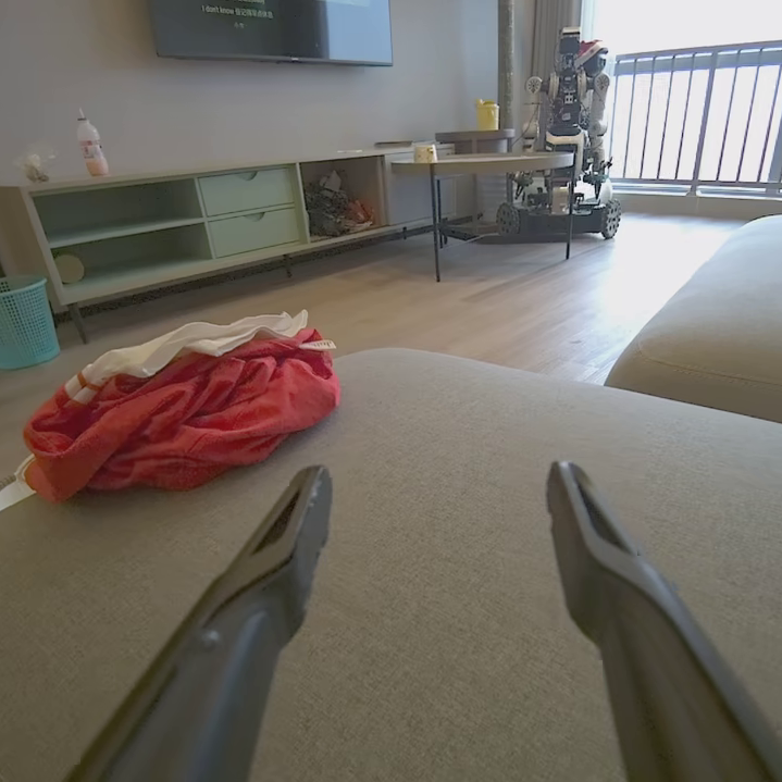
### Which way should the garment seen at [140, 430] slide to get farther from the centre of the photo, left or right?
left

### After mirroring the image top-to-bottom, is the garment seen at [140, 430] on the left or right side?
left

